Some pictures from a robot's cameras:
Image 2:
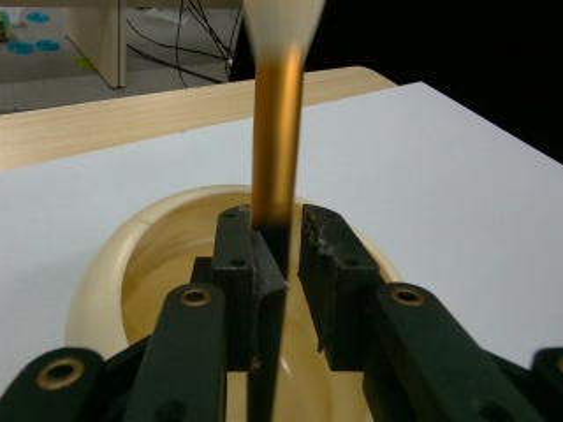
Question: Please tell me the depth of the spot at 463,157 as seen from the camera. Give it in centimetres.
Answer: 43.3

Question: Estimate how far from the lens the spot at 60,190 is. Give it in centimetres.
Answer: 23.1

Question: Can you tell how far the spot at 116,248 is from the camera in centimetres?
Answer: 10.0

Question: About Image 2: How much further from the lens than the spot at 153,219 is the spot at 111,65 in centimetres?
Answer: 146.6

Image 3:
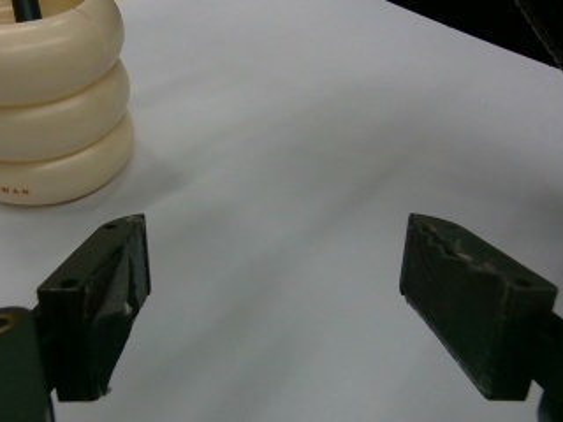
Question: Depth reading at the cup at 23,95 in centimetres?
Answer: 15.3

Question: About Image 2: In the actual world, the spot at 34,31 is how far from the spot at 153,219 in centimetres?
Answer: 222.9

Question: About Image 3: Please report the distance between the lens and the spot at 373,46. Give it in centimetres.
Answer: 44.8

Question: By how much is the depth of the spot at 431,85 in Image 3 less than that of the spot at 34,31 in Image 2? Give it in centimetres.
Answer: 136.9

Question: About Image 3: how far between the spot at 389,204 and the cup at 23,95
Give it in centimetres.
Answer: 21.9

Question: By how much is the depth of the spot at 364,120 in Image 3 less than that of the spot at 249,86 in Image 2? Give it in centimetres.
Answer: 13.8

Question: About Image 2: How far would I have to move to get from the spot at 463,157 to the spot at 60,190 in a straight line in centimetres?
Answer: 39.6

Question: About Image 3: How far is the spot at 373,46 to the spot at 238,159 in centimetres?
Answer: 27.3

